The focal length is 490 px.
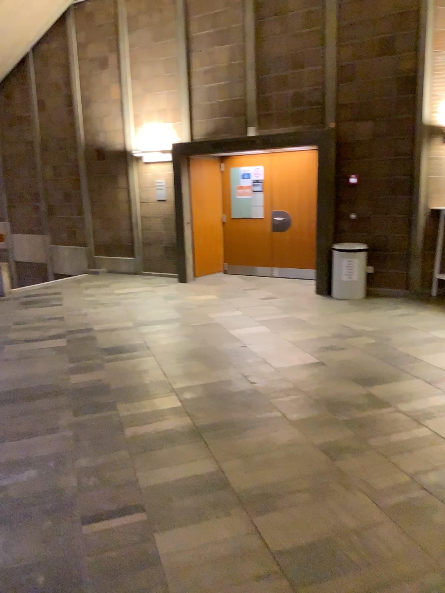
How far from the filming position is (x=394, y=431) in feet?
10.0

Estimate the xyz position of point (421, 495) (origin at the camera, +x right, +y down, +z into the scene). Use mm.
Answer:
(988, 1015, 2428)

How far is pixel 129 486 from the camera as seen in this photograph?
2.56 metres

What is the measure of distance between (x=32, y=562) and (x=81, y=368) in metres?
2.29

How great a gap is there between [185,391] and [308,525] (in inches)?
66.3

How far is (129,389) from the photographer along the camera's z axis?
12.5 feet

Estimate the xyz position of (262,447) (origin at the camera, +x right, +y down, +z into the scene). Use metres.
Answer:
(0.24, 0.93, 2.92)

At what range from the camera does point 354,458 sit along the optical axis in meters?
2.76

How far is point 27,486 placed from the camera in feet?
8.52

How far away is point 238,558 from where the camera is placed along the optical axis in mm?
2053

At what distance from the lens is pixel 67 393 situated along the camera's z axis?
3756mm

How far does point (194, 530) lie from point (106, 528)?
406mm

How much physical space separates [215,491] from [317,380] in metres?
1.63

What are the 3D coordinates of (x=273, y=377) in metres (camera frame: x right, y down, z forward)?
(0.42, 0.71, 3.97)

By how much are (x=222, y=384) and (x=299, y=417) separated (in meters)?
0.77

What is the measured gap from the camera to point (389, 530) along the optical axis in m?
2.18

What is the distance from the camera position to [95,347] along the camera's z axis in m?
4.80
